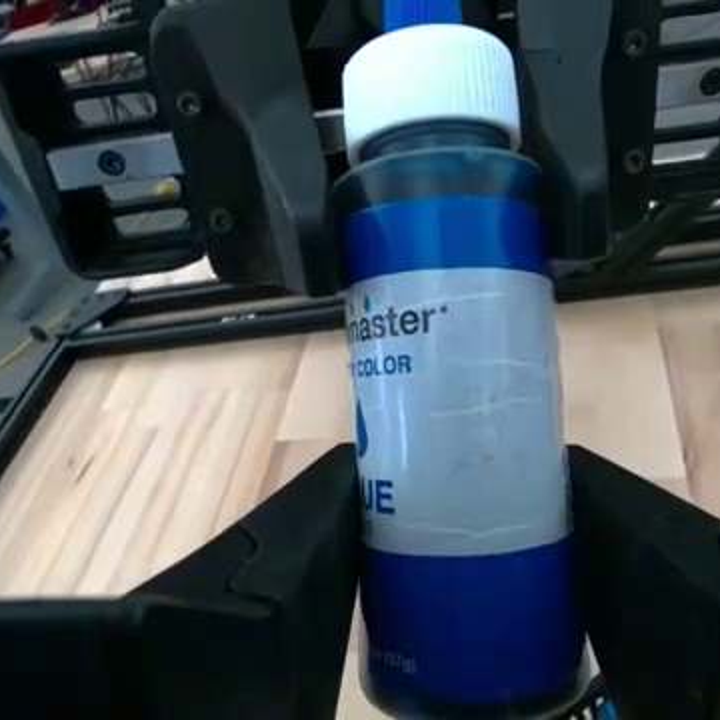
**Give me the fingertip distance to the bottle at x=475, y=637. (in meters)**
0.032 m

